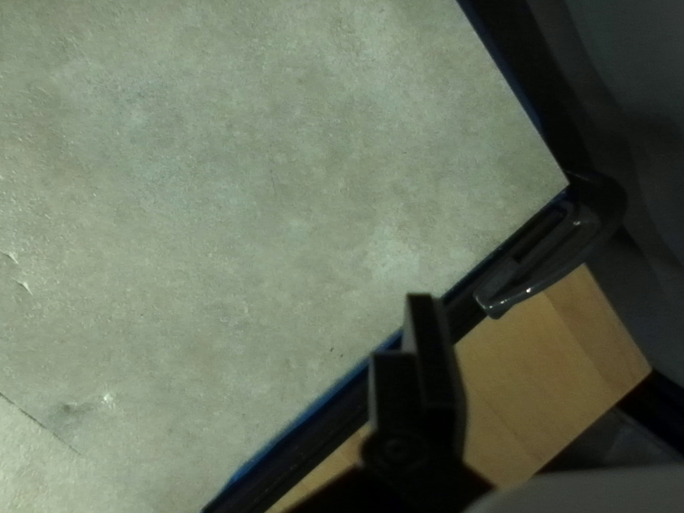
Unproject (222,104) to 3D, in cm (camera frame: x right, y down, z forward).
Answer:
(-5.8, -7.3, 35.6)

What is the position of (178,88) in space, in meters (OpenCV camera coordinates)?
(-0.077, -0.079, 0.348)

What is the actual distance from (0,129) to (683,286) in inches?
18.84

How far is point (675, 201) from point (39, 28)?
39.4 cm

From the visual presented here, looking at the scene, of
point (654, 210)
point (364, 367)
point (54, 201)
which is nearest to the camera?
point (54, 201)

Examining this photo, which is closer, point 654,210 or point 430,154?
point 430,154

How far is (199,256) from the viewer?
37.5 centimetres

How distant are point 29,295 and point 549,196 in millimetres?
288

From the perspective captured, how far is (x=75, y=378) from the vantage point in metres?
0.374

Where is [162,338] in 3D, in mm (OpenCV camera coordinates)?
(-95, 44, 381)

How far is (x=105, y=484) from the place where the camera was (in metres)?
0.397

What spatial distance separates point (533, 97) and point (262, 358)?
0.207 meters

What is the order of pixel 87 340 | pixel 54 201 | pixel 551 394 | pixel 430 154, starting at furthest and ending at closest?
1. pixel 551 394
2. pixel 430 154
3. pixel 87 340
4. pixel 54 201

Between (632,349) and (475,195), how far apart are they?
0.167 m

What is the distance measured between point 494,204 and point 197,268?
0.170 meters

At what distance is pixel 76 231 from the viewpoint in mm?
353

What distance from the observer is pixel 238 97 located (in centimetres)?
35.8

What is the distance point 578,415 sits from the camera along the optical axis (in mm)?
487

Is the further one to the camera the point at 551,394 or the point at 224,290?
the point at 551,394

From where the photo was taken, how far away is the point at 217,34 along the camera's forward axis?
0.346m

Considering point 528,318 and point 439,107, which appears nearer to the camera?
point 439,107

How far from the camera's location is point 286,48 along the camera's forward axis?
0.357m

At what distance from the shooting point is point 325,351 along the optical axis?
413 millimetres
